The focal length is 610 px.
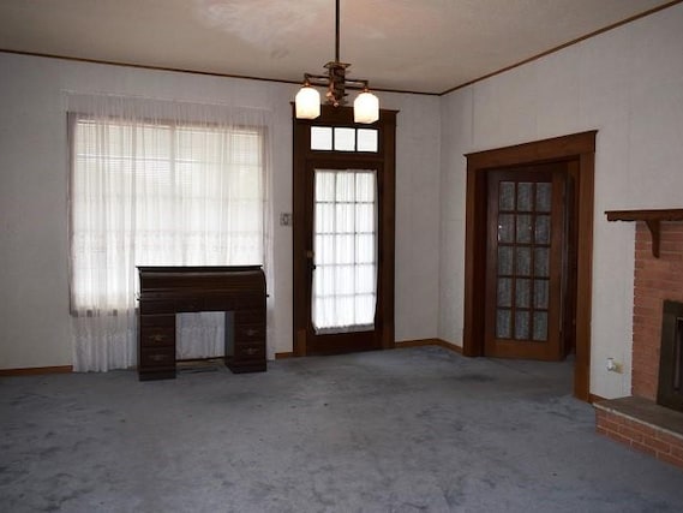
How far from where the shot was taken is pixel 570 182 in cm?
628

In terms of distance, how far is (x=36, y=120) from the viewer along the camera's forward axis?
209 inches

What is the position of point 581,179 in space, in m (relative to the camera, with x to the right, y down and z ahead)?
(1.86, -0.60, 4.72)

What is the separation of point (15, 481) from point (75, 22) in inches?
123

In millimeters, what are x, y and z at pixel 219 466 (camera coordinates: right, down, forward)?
(-688, 1180, 3427)

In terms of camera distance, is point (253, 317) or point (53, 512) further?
point (253, 317)

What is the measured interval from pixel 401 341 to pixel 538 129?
107 inches

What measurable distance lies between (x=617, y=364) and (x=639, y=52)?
221 centimetres

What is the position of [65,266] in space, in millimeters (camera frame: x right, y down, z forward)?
(-2457, 85, 5439)

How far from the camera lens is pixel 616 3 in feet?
12.9

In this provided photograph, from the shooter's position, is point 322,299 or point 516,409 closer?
point 516,409

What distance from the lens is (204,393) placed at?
4.86m

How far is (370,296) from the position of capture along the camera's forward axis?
6.46 m

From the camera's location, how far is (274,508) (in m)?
2.93

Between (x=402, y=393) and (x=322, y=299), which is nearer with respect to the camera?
(x=402, y=393)

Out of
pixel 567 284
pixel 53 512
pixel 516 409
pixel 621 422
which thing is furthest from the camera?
pixel 567 284

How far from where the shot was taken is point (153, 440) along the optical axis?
3836mm

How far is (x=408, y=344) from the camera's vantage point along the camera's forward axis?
22.0 feet

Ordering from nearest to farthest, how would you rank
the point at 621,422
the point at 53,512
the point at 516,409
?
the point at 53,512 < the point at 621,422 < the point at 516,409

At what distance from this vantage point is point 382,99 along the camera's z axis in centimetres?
647

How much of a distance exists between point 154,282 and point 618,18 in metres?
4.11

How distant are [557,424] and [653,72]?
8.12ft

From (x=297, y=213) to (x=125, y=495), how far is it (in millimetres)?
3530
